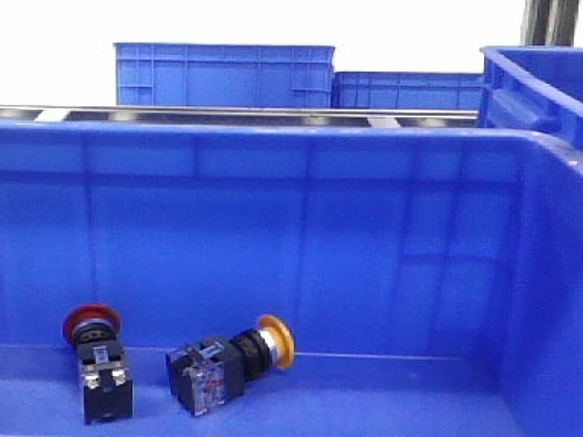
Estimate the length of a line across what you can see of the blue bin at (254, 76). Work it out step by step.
Actual size ~ 42.3 cm
Edge pixels: (115, 73), (332, 77)
Apparent size = sqrt((332 - 115)**2 + (77 - 73)**2) = 217 px
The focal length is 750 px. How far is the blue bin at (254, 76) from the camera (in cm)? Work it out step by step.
Depth = focal length * actual size / apparent size = 750 * 42.3 / 217 = 146.2 cm
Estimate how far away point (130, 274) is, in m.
0.506
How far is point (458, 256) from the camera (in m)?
0.491
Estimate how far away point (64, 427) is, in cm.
45.9
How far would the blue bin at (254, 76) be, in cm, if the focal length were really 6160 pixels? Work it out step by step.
Depth = focal length * actual size / apparent size = 6160 * 42.3 / 217 = 1200.8 cm
